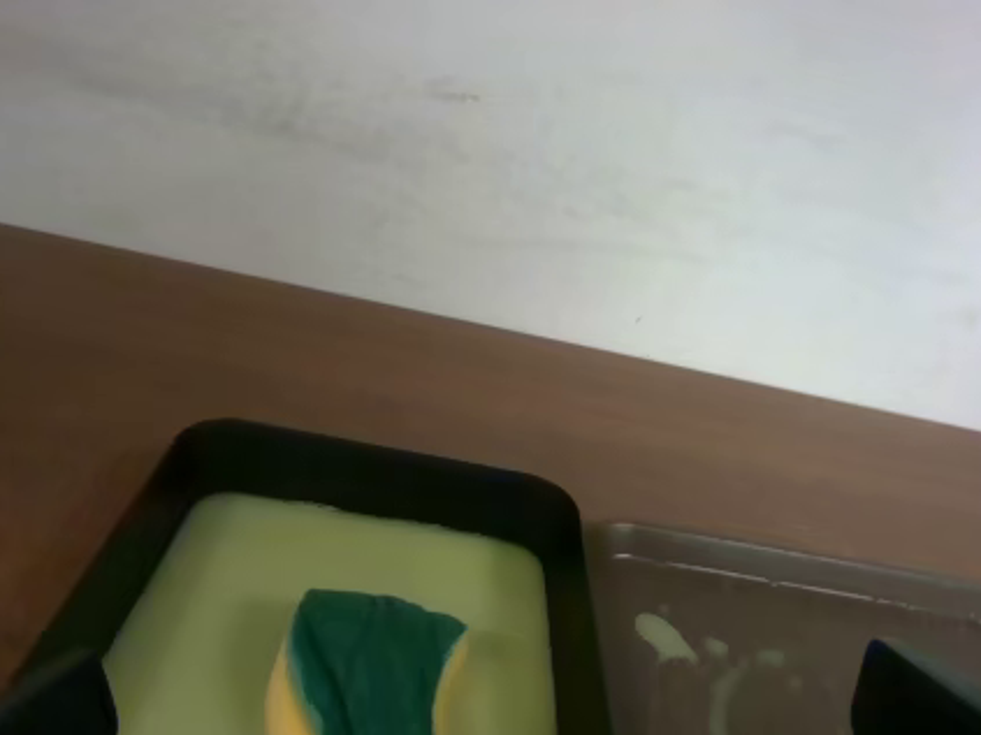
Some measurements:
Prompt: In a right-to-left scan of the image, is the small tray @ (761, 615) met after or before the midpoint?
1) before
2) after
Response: 1

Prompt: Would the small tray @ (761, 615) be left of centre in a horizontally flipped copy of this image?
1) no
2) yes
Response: 2

